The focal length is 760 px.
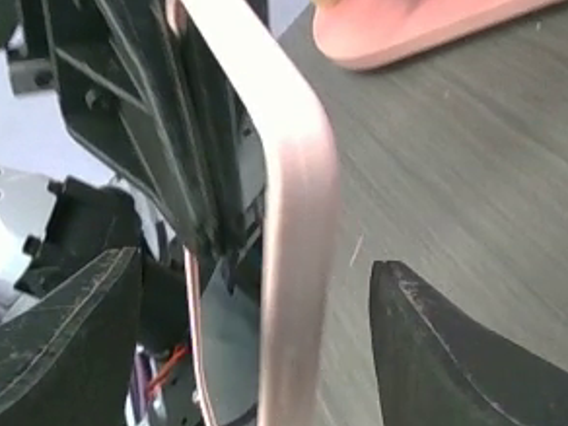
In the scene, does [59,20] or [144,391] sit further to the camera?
[144,391]

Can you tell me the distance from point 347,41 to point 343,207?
0.14m

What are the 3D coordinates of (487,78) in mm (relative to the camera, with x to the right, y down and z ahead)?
(134, -89, 502)

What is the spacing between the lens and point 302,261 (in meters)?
0.13

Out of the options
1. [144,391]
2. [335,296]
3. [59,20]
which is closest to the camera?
[59,20]

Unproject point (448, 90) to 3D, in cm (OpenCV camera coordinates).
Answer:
(11.3, -8.5, 52.5)

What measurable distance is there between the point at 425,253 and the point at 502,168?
6.8cm

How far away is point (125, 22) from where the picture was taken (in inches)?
6.81

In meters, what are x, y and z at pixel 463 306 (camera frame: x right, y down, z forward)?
(0.098, 0.051, 0.421)

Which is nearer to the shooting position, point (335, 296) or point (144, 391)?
point (335, 296)

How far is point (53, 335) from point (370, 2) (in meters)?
0.55

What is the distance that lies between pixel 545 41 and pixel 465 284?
6.70 inches

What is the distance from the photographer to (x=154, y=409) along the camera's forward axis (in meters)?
0.57

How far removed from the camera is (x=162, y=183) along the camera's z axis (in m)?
0.18

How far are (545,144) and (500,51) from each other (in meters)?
0.10

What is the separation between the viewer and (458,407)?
0.273ft

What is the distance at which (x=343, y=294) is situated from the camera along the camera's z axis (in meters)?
0.50

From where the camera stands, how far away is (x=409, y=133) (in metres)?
0.53

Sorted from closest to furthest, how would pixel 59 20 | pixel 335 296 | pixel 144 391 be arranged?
pixel 59 20
pixel 335 296
pixel 144 391

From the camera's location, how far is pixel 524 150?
448mm

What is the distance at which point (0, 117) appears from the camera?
79.4cm

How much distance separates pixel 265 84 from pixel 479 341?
56 millimetres
